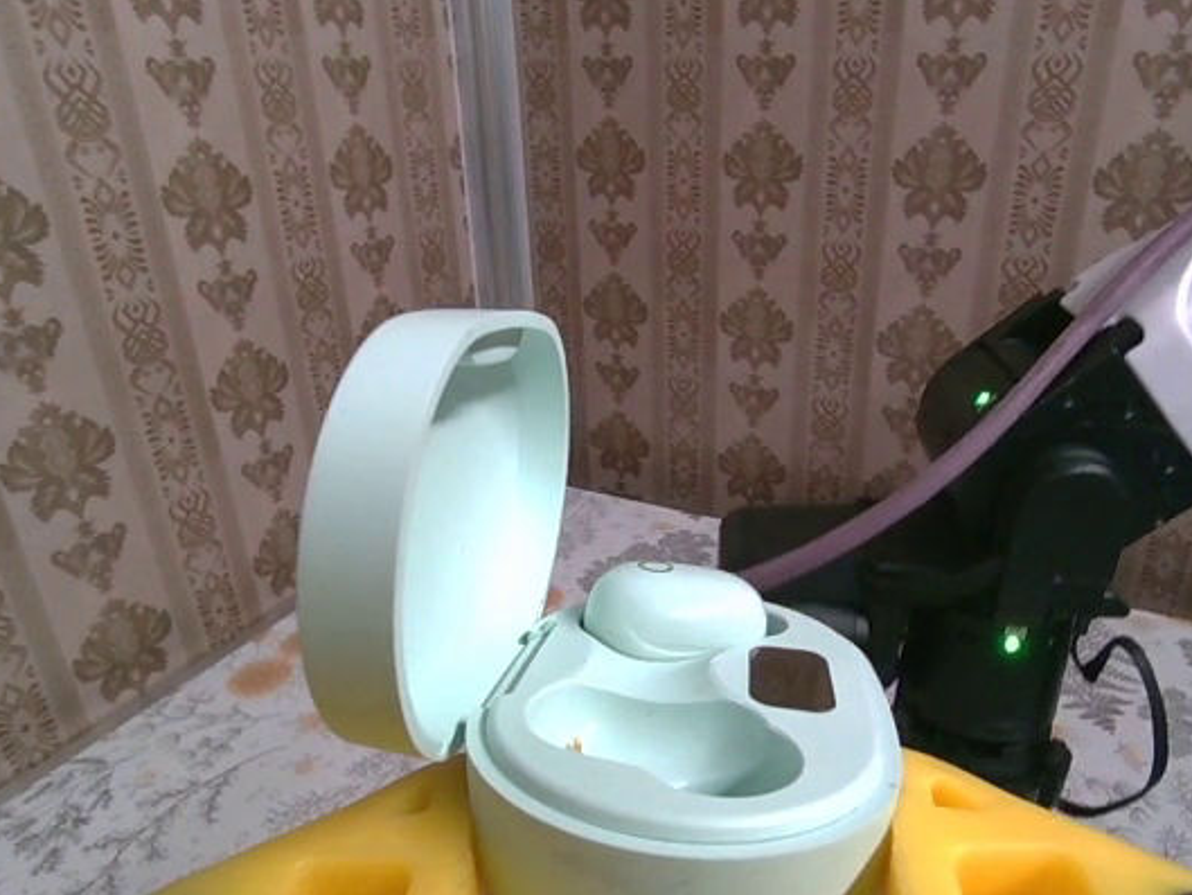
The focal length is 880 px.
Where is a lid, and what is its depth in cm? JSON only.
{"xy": [422, 427], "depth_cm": 7.8}
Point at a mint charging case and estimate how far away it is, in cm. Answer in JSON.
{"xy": [683, 819], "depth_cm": 6.8}
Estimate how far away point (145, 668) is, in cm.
60.1
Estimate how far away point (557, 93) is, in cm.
76.7
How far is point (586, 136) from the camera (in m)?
0.771
